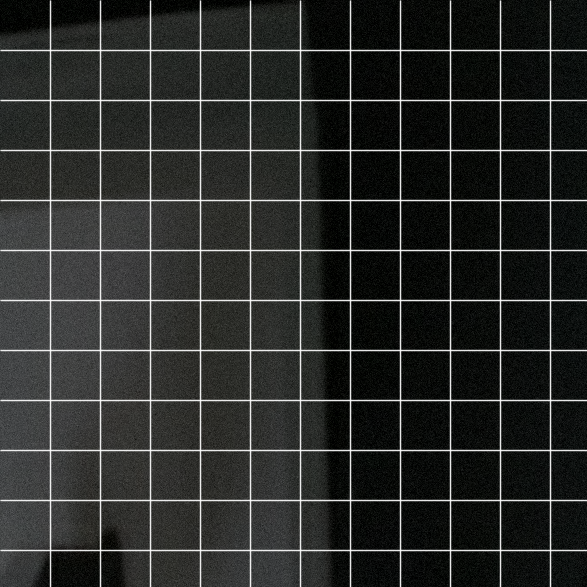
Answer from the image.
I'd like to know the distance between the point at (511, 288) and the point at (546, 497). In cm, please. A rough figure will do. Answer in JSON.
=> {"answer_cm": 5}
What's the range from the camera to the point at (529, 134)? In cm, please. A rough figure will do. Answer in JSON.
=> {"answer_cm": 17}
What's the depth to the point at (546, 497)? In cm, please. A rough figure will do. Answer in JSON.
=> {"answer_cm": 20}
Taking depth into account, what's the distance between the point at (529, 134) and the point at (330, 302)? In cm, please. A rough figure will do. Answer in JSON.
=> {"answer_cm": 7}
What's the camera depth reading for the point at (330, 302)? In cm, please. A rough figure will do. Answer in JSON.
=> {"answer_cm": 18}
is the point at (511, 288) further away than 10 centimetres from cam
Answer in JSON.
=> {"answer": true}
